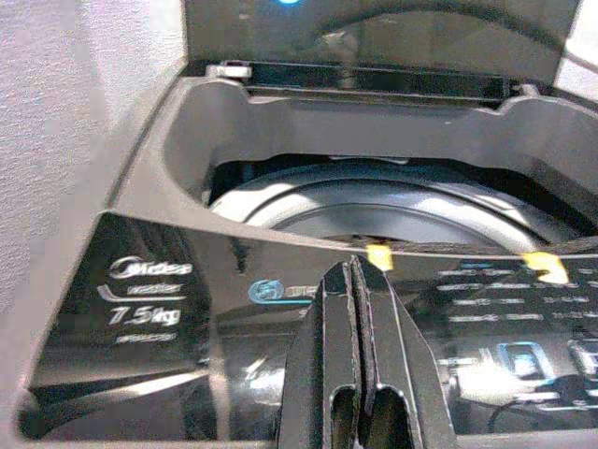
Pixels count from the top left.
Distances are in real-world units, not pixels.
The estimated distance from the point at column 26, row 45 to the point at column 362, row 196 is 41 cm.
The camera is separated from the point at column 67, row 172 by 45 cm.
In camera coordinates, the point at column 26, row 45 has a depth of 37 cm.
